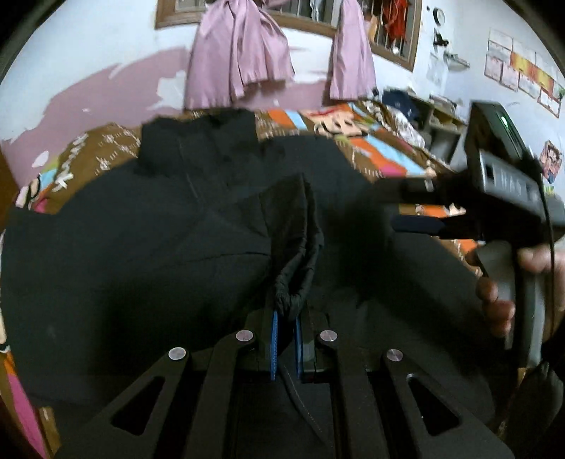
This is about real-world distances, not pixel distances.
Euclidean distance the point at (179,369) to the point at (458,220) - 240 millimetres
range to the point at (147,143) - 275 millimetres
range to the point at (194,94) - 683 millimetres
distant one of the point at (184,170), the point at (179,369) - the point at (184,170)
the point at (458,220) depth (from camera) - 162 millimetres
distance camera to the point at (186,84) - 657 millimetres
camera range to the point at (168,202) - 239 millimetres
